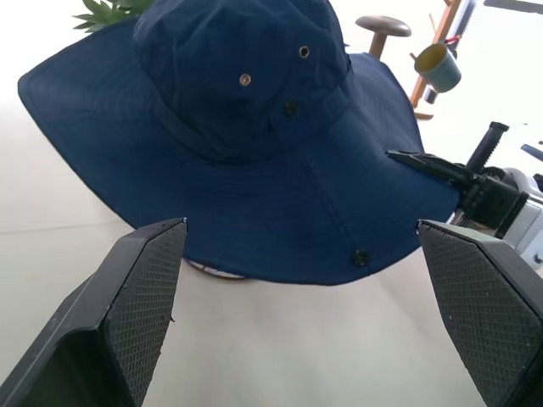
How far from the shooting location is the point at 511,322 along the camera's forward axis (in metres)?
0.064

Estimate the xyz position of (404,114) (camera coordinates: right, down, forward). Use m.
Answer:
(0.124, -0.083, 0.306)

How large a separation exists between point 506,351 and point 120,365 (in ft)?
0.244

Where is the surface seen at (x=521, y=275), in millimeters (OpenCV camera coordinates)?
(52, 15, 68)

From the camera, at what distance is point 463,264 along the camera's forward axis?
80mm

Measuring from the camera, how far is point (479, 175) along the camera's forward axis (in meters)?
0.267

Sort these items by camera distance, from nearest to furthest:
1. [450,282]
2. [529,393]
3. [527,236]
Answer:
[529,393], [450,282], [527,236]

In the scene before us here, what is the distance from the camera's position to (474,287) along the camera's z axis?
74 mm

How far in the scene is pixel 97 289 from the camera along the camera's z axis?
0.065 meters

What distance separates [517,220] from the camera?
25.6 centimetres

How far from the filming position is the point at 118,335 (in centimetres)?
6.2

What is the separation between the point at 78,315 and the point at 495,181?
29.3cm

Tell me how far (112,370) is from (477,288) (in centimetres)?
7.7

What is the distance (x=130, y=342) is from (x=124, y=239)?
25mm

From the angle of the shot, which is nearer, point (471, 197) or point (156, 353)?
point (156, 353)

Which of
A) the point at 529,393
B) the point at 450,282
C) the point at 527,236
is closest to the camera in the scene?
the point at 529,393

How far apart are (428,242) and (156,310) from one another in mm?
78

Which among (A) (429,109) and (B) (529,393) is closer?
(B) (529,393)

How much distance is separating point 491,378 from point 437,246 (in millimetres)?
35

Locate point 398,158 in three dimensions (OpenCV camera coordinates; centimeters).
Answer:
(9.5, -3.4, 24.8)

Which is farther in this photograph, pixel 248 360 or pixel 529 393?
pixel 248 360

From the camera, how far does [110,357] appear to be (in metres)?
0.060

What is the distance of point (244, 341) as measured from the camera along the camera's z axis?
12.78 inches
